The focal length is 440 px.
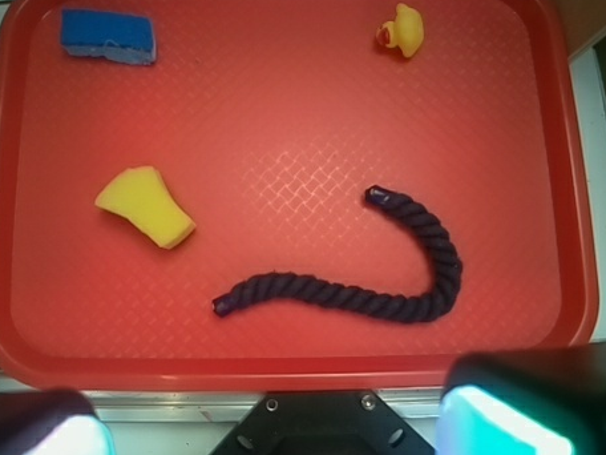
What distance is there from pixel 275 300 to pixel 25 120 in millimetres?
216

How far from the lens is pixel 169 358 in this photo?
0.275 m

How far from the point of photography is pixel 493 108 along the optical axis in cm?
31.2

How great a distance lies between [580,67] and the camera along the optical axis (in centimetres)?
32.3

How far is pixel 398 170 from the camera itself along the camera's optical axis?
0.985 feet

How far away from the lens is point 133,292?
0.281m

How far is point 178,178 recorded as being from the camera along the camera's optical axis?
0.961 ft

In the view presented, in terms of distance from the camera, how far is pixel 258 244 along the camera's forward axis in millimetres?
288

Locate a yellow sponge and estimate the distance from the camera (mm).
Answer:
[148, 206], 262 mm

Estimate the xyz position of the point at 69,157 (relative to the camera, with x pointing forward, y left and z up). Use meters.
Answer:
(0.292, 0.161, 0.049)

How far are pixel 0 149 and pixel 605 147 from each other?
42.8 centimetres

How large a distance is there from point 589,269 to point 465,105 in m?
0.137

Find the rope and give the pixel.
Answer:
(355, 298)

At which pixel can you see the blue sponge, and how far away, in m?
(109, 33), 0.294 m

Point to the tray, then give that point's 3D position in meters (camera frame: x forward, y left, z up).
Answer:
(275, 128), at (0.301, 0.018, 0.068)

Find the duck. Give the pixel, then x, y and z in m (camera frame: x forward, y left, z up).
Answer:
(403,31), at (0.298, -0.068, 0.132)

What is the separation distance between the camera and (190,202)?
0.291m

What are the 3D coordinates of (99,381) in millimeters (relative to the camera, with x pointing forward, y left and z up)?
(260, 127, -95)

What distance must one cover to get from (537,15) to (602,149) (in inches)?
4.27
